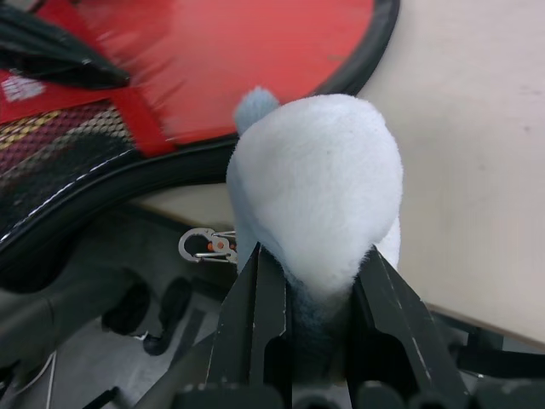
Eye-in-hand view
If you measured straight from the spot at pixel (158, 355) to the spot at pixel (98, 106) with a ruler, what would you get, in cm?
Best guess: 71.7 cm.
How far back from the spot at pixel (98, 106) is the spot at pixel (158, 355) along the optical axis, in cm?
The spot at pixel (158, 355) is 57.9 cm farther back.
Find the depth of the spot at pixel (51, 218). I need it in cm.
Somewhere near 16.2 cm.
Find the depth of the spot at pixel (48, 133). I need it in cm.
Roughly 17.0 cm from the viewpoint.
